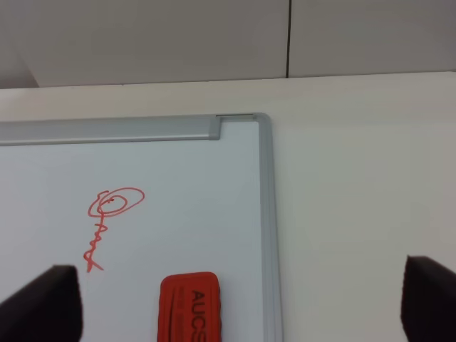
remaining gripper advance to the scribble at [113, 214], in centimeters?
35.1cm
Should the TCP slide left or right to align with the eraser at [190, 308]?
left
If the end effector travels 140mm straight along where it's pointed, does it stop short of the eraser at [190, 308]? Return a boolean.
true
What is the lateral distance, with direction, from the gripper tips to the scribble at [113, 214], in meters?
left 0.126m
